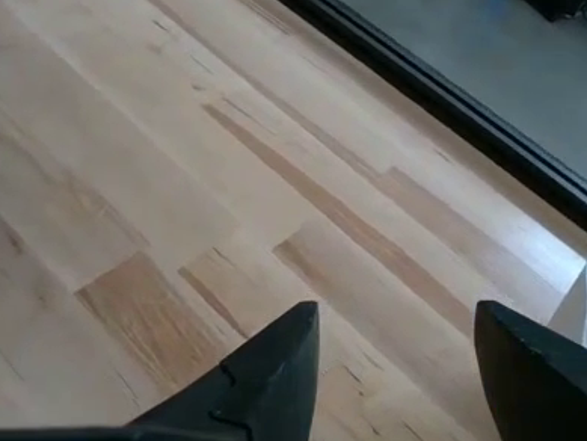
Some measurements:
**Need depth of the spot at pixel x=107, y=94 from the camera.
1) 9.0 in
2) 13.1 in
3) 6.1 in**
2)

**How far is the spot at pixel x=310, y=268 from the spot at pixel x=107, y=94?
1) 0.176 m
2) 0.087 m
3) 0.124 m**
1)

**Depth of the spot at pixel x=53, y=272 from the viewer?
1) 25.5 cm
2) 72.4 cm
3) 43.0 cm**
1)

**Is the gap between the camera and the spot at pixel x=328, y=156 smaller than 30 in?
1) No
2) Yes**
2)

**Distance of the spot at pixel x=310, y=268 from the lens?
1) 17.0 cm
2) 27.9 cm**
2)

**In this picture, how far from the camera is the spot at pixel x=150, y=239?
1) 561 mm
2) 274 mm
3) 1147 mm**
2)

